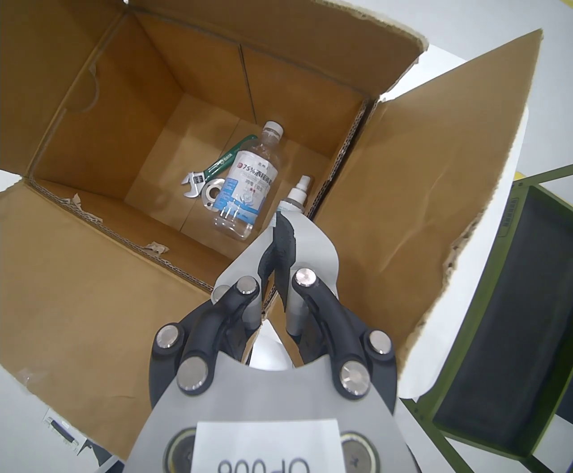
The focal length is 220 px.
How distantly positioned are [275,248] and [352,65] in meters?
0.149

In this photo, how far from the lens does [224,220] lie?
0.297 m

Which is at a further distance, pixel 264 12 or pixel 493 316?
pixel 493 316

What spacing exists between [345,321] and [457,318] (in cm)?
43.1

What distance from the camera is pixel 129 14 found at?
0.687 ft

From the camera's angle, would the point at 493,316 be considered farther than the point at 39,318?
Yes

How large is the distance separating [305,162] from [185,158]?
19.2 centimetres

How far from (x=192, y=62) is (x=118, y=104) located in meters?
0.105

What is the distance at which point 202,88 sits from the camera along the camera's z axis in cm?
30.9

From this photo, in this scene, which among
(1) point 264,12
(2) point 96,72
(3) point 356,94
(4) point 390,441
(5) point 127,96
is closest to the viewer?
(4) point 390,441

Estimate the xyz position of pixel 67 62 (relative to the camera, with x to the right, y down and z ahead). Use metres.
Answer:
(-0.203, -0.167, 0.187)

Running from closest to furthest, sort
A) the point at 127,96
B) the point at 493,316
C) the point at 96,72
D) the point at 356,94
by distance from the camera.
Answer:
the point at 356,94 < the point at 96,72 < the point at 127,96 < the point at 493,316

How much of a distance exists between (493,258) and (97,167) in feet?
2.888

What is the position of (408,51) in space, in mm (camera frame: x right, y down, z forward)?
(82, -112, 121)

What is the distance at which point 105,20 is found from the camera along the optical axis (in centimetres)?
19.6

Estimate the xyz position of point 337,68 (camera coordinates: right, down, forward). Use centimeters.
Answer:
(4.9, -13.0, 16.0)

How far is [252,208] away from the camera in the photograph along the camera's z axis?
299 millimetres

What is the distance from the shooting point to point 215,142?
0.345 metres

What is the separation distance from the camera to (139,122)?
0.971 feet

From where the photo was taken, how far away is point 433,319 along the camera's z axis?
0.358 m

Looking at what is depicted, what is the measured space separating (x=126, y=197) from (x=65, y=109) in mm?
150

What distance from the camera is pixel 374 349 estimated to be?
0.066 meters

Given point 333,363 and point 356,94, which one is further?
point 356,94
